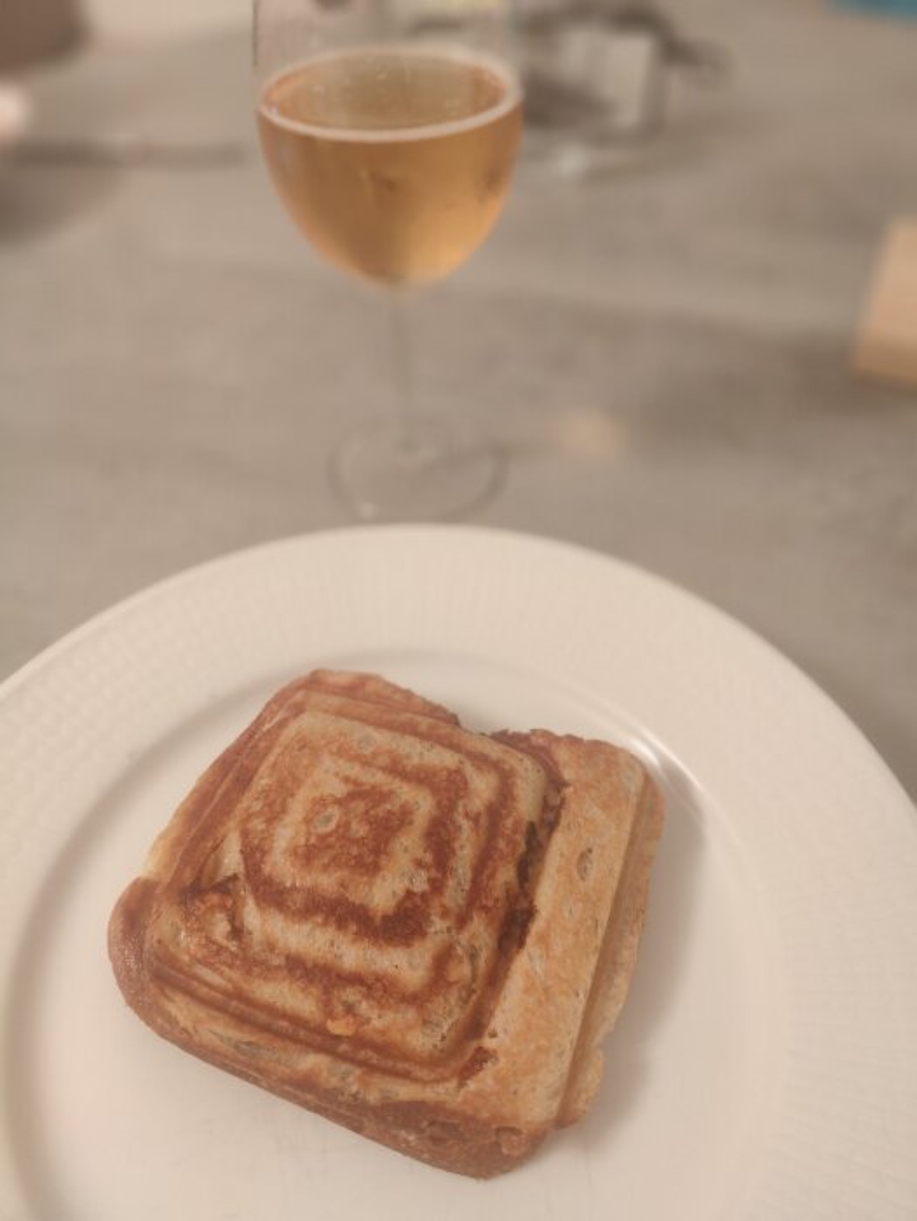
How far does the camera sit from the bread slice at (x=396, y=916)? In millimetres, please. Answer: 336 mm
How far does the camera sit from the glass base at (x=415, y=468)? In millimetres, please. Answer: 528 mm
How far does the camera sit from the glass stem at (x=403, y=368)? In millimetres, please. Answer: 523 mm
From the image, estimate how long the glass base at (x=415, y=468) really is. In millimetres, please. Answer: 65 mm
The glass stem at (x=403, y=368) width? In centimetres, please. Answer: 0.7 cm
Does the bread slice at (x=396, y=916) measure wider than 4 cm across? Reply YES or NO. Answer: YES
